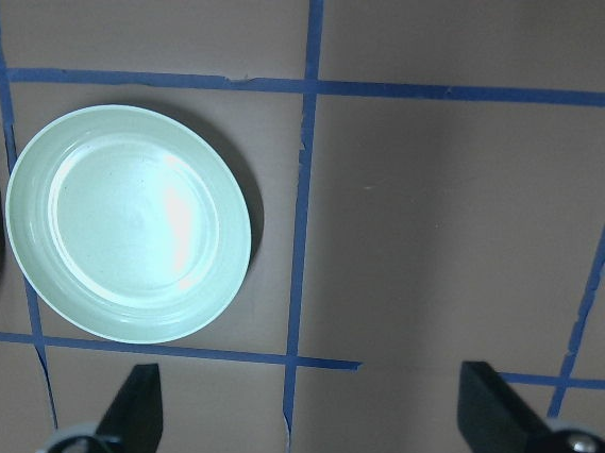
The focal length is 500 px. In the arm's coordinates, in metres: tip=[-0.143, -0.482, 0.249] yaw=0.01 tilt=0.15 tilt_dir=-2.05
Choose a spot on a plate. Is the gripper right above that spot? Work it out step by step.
Plate: pixel (129, 225)
Where the gripper would land: (316, 197)
Error right in the image ~ -0.155 m
Error up in the image ~ -0.023 m
Image right, in the arm's axes = (cos(yaw), sin(yaw)) = (cos(0.01), sin(0.01)) = (1.000, 0.010)
Image up, in the arm's axes = (-sin(yaw), cos(yaw)) = (-0.010, 1.000)
Move = error right * image right + error up * image up = -0.155 * (1.000, 0.010) + (-0.023) * (-0.010, 1.000) = (-0.155, -0.025) m
New position = tip + move = (-0.143, -0.482) + (-0.155, -0.025) = (-0.298, -0.507) m
Distance to move = sqrt((-0.155)**2 + (-0.025)**2) = 0.157 m
Lined up (within 0.02 m)? 0.157 >= 0.02, so no
